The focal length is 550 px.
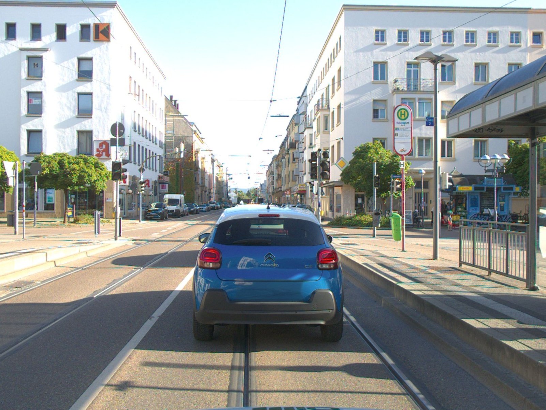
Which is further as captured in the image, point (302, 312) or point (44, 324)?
point (44, 324)

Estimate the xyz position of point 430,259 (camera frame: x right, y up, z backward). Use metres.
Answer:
(3.64, -1.20, -12.79)

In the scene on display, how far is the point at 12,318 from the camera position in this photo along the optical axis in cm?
735

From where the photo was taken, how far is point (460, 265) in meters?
11.7

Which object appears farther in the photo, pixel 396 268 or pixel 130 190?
pixel 130 190

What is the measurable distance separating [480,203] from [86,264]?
104ft

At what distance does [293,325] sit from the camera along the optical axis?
5.82 meters

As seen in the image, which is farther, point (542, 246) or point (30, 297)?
point (30, 297)

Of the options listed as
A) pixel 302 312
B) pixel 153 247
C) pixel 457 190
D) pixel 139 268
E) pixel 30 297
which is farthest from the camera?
pixel 457 190

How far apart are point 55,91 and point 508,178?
122ft

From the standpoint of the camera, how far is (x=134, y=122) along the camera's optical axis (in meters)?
55.9

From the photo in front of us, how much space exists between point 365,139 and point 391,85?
16.8 feet

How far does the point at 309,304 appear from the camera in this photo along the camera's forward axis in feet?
18.9

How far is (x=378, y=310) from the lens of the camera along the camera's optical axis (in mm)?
7951

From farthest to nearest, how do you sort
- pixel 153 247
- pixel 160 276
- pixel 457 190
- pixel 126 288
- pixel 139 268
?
pixel 457 190 → pixel 153 247 → pixel 139 268 → pixel 160 276 → pixel 126 288

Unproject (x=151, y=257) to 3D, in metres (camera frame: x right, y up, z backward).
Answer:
(-3.44, -1.43, -15.60)

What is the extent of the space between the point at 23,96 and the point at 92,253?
36388 millimetres

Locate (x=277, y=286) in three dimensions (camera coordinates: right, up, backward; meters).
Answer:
(0.05, -0.81, -5.76)

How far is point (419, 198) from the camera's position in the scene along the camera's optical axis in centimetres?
4923

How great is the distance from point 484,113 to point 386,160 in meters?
32.1

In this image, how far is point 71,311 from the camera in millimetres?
7843

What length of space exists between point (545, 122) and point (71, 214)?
39781 mm

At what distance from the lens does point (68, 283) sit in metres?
10.6
